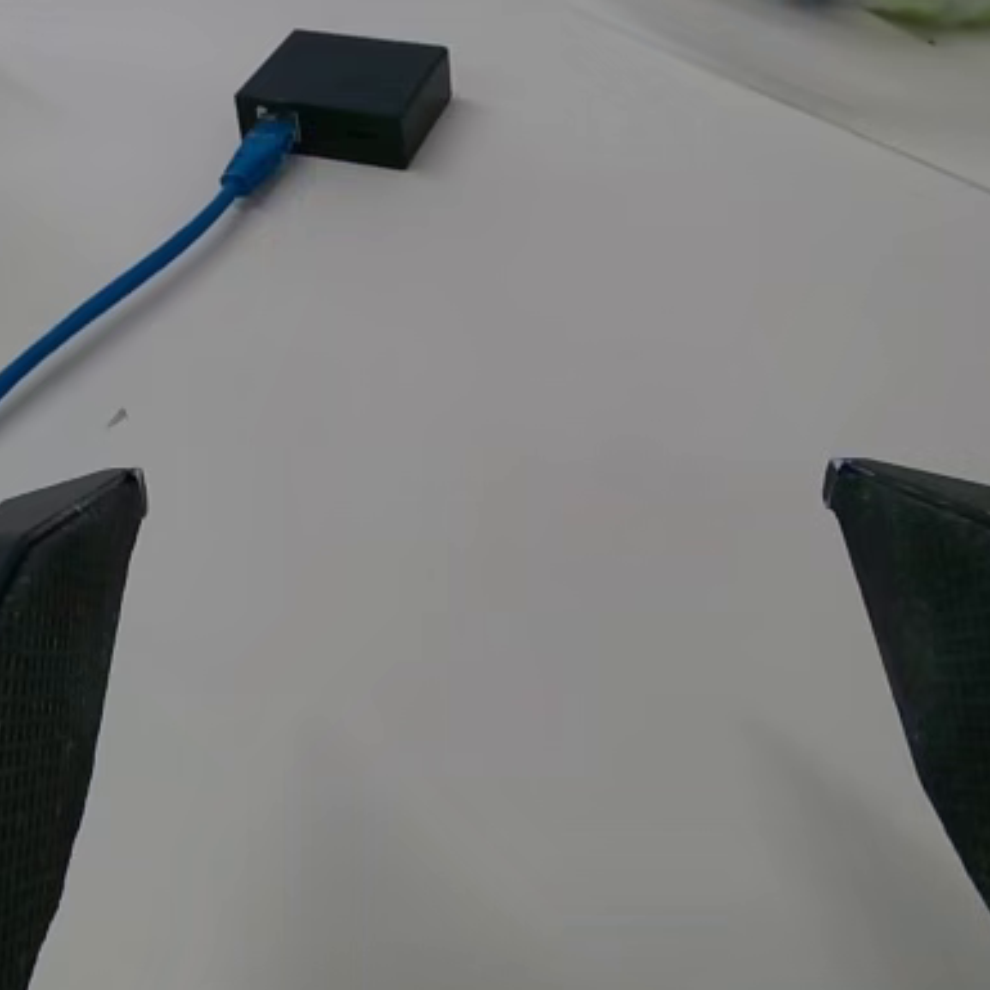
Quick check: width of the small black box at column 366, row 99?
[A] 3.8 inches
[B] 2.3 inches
[B] 2.3 inches
